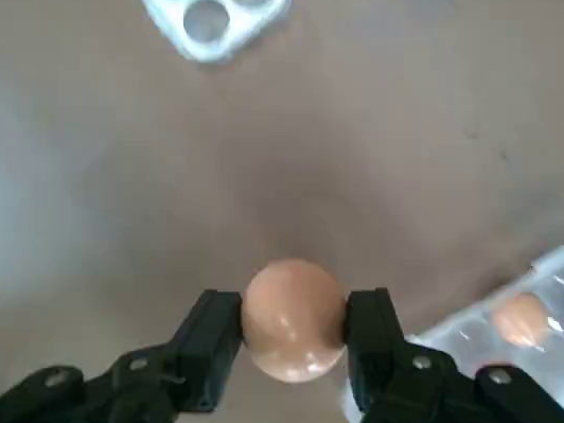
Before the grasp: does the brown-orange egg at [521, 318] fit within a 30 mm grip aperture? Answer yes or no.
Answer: no
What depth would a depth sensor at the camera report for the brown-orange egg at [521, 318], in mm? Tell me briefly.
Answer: Estimated at 323 mm.
